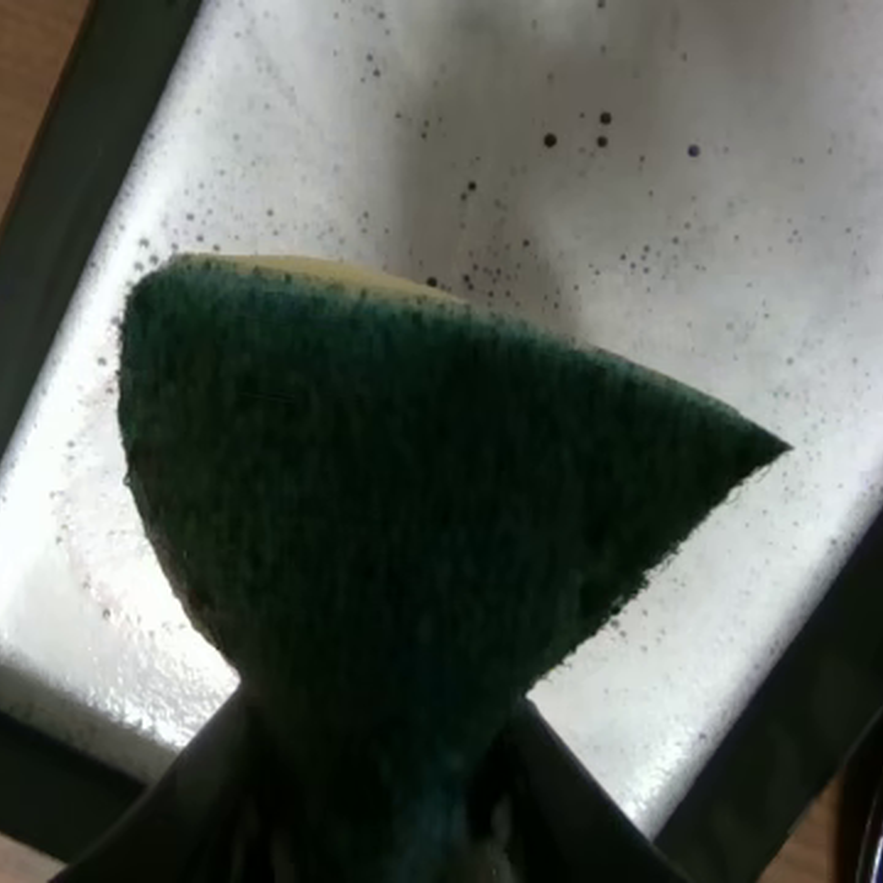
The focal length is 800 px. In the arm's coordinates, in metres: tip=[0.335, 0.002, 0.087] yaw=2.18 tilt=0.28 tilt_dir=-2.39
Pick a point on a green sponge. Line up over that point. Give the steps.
Green sponge: pixel (398, 540)
Going straight down, the gripper lands at: (373, 724)
Error right in the image ≈ 0.003 m
Error up in the image ≈ 0.029 m
Image right, in the arm's axes = (cos(yaw), sin(yaw)) = (cos(2.18), sin(2.18)) = (-0.572, 0.820)
Image up, in the arm's axes = (-sin(yaw), cos(yaw)) = (-0.820, -0.572)
Move = error right * image right + error up * image up = 0.003 * (-0.572, 0.820) + 0.029 * (-0.820, -0.572) = (-0.025, -0.014) m
Goal = tip + move = (0.335, 0.002) + (-0.025, -0.014) = (0.310, -0.012) m
Distance to move = sqrt((-0.025)^2 + (-0.014)^2) = 0.029 m
Lined up before the move (within 0.02 m)? 0.029 >= 0.02, so no
